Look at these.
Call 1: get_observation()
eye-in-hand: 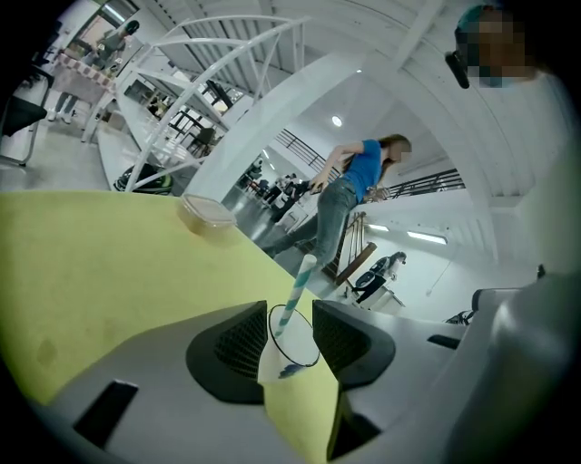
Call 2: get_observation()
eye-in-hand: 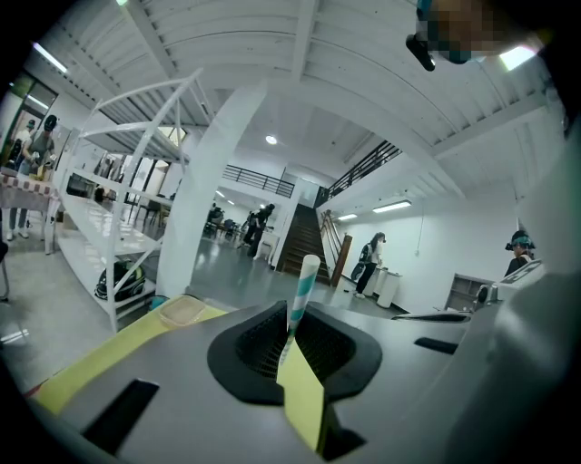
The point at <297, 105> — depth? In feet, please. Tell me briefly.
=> The depth is 12.4 feet.
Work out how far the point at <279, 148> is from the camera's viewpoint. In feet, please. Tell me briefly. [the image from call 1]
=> Estimated at 20.1 feet.
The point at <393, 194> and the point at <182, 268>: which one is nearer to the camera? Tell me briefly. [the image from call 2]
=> Closer: the point at <182, 268>
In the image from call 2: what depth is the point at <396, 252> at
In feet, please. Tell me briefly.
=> Approximately 9.4 feet.
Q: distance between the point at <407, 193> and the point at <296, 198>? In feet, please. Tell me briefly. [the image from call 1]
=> approx 11.0 feet
